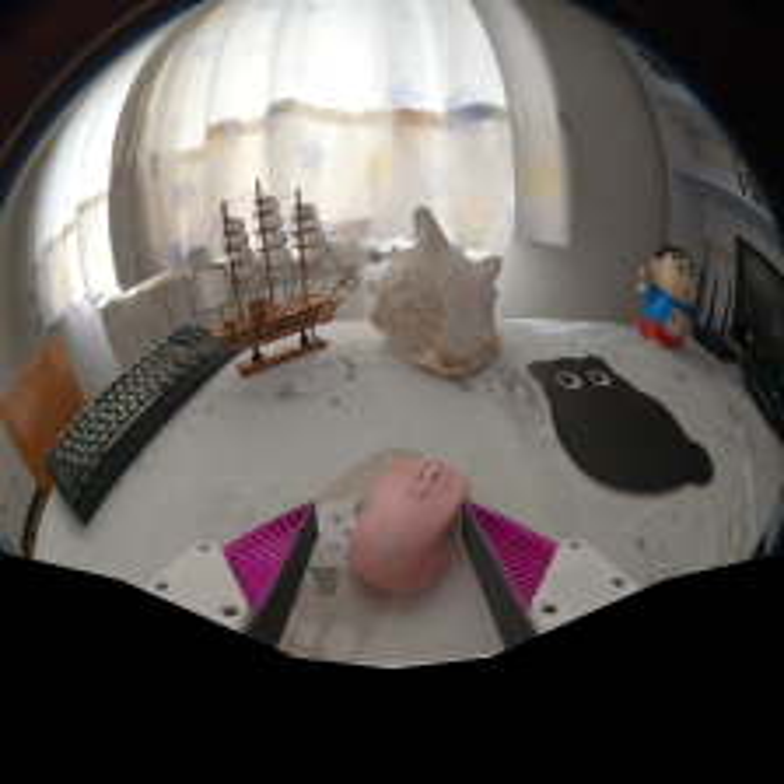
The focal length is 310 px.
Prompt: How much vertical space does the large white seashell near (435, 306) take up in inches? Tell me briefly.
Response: I'd say 6.2 inches.

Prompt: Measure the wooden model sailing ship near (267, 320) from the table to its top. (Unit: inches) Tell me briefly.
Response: Its top is 8.1 inches up.

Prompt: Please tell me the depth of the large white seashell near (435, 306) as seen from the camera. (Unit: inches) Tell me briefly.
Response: Roughly 13.7 inches.

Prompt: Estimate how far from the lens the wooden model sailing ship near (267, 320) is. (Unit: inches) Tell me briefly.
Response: It's about 13.8 inches away.

